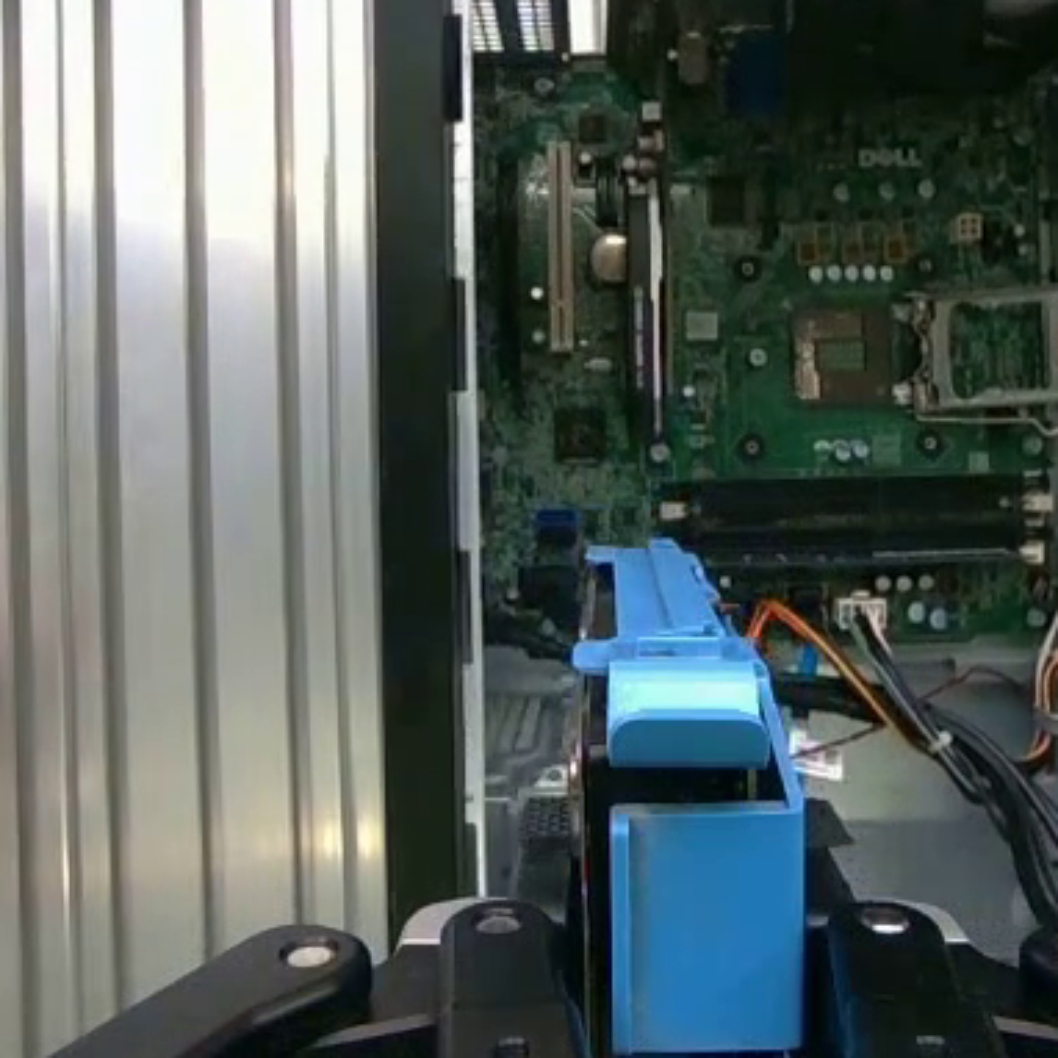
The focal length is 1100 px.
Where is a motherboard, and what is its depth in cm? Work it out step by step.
Position in the image: (776, 344)
Endpoints: (775, 112), (775, 596)
Size in the image = 596 - 112 = 484 px
True size ~ 20.1 cm
Depth = focal length * true size / size in the image = 1100 * 20.1 / 484 = 45.7 cm
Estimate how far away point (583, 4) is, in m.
0.423
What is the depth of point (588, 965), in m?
0.123
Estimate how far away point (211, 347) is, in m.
0.478
